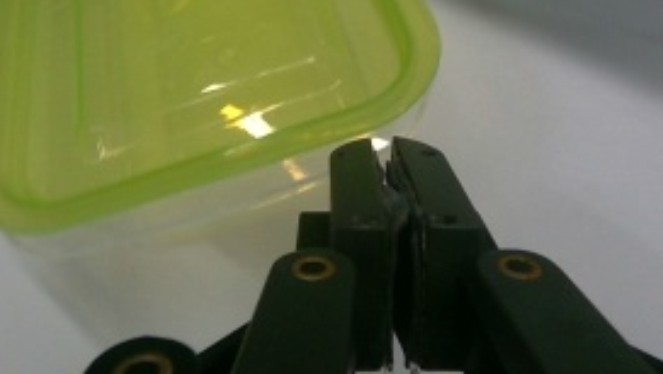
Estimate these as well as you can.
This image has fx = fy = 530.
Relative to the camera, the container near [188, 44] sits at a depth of 7.3 in.
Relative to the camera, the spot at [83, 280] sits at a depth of 6.3 in.
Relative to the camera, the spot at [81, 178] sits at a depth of 6.6 in.
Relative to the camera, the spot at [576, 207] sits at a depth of 5.7 in.
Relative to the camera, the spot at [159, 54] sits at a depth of 7.3 in.
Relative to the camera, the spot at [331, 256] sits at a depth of 2.9 in.
